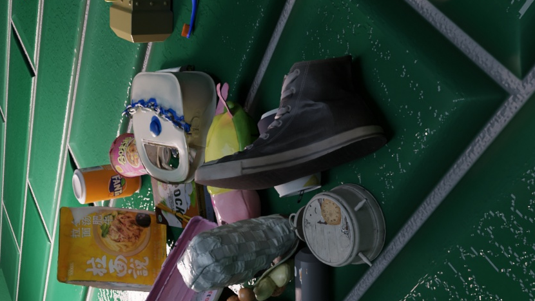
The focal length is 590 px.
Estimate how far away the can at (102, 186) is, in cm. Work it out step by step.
Edges: (72, 189), (141, 178)
Real span across the line of sight ≈ 15.6 cm
Span in pixels = √((141 - 72)² + (189 - 178)²) = 70 px
Depth = focal length × real span / span in pixels = 590 × 15.6 / 70 = 131.5 cm
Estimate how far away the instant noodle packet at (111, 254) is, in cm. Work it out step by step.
Edges: (57, 251), (166, 250)
Real span across the line of sight ≈ 22.4 cm
Span in pixels = √((166 - 57)² + (251 - 250)²) = 109 px
Depth = focal length × real span / span in pixels = 590 × 22.4 / 109 = 121.2 cm
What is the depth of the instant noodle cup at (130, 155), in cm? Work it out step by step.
Edges: (119, 135), (135, 177)
Real span across the line of sight ≈ 9.2 cm
Span in pixels = √((135 - 119)² + (177 - 135)²) = 45 px
Depth = focal length × real span / span in pixels = 590 × 9.2 / 45 = 120.6 cm
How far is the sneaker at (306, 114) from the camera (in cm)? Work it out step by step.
Edges: (194, 177), (376, 114)
Real span across the line of sight ≈ 23.9 cm
Span in pixels = √((376 - 194)² + (177 - 114)²) = 193 px
Depth = focal length × real span / span in pixels = 590 × 23.9 / 193 = 73.1 cm
